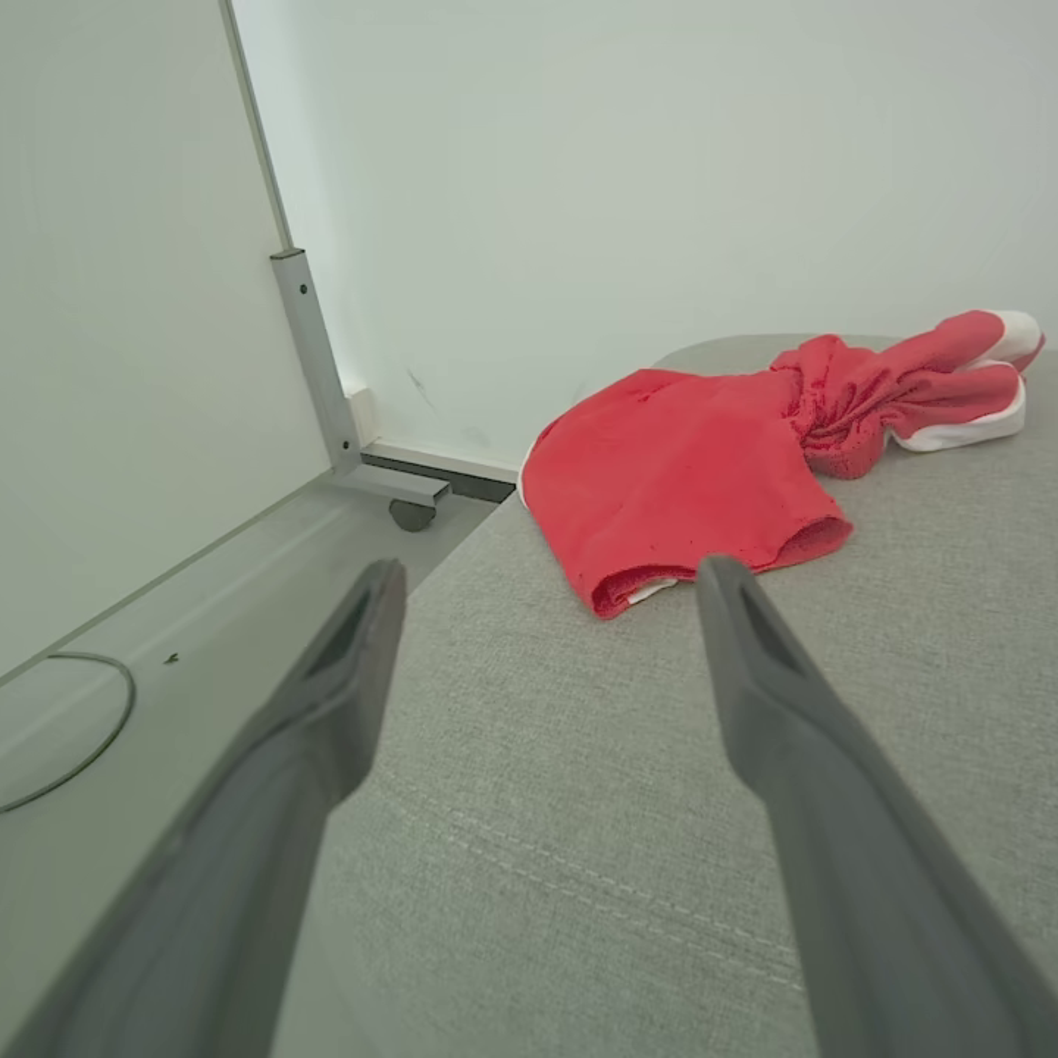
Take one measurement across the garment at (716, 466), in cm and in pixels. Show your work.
True span ~ 25.0 cm
Endpoints: (536, 520), (1021, 377)
Span in the image = sqrt((1021 - 536)**2 + (520 - 377)**2) = 506 px
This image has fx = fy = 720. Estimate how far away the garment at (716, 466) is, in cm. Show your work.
Depth = focal length * true span / span in the image = 720 * 25.0 / 506 = 35.6 cm
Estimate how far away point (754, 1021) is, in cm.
18.8
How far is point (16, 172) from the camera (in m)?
0.644
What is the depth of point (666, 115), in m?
0.703
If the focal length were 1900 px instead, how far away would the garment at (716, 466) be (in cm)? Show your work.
Depth = focal length * true span / span in the image = 1900 * 25.0 / 506 = 93.9 cm
